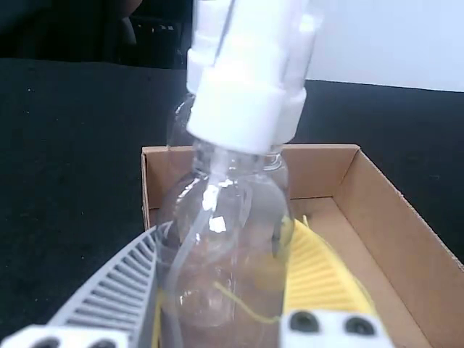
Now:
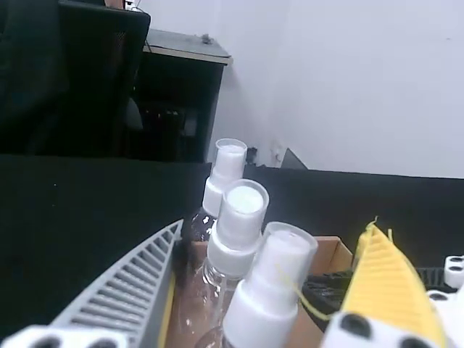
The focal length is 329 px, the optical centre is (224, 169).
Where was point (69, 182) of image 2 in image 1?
[53, 97]
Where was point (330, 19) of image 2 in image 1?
out of view
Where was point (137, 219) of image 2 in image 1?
[131, 138]
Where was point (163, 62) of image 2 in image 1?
out of view
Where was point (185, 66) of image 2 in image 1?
out of view
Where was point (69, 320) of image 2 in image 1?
on the gripper
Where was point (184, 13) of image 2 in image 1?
out of view
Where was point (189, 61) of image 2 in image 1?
out of view
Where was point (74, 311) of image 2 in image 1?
on the gripper
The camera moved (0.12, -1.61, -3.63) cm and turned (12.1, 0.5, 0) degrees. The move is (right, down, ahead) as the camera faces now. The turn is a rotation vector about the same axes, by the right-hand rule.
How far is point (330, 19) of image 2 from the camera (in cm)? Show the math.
Same point in image 1: out of view, so can't triangulate
Depth by eye ≈ 112.9 cm
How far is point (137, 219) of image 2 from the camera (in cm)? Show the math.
Same point in image 1: (131, 138)
Lens distortion: small
Without the rotation = (131, 138) rotated by (-12.1, -0.5, 0) degrees = (128, 208)
Shift in y = 208 - 219 = -11 px
Pixels from centre = 208 - 169 = 39 px
Depth = (focal length × move down - pixels from centre × move ahead) / shift = (329 × (-1.61) - 39 × (-3.63)) / (-11) = (-529.69 - (-141.57)) / (-11) = -388.12 / (-11) = 35.3 cm
